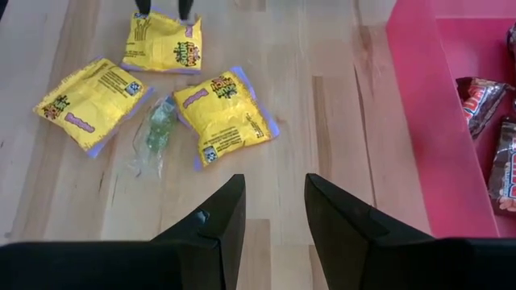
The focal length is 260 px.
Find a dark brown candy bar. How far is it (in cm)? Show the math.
Position in the image: (502, 180)
Opposite edges: (502, 125), (502, 214)
Apparent size = 214 − 125 = 89 px
Physical size ≈ 7.9 cm
Distance = focal length × physical size ÷ apparent size = 260 × 7.9 ÷ 89 = 23.1 cm
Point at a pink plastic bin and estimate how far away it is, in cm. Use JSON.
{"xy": [447, 21], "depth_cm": 28.3}
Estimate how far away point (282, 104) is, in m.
0.25
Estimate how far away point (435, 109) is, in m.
0.20
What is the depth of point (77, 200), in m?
0.21
